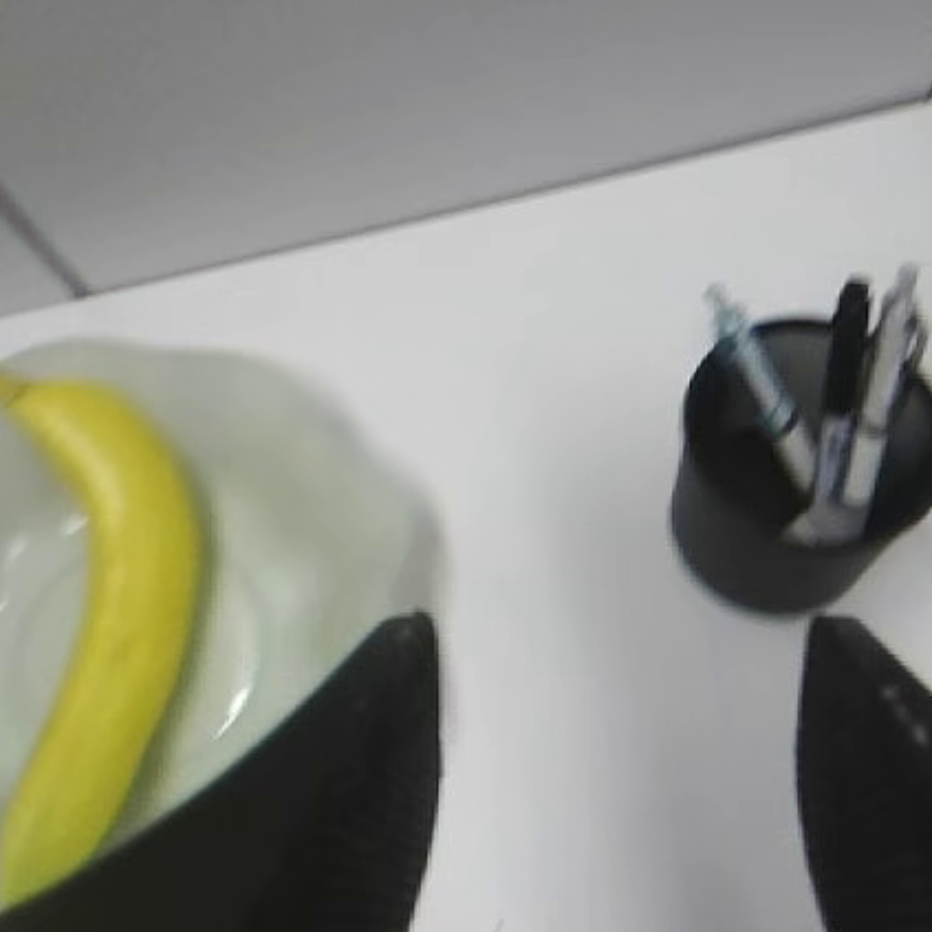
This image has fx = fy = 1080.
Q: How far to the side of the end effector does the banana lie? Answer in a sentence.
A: It comes to 177 millimeters to the left.
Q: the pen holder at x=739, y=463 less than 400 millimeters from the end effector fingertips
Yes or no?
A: yes
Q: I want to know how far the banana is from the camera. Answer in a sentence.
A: I'd say 383 millimeters.
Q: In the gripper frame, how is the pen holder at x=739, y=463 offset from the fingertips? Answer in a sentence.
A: Move 47 millimeters to the right, 86 millimeters down and 249 millimeters forward.
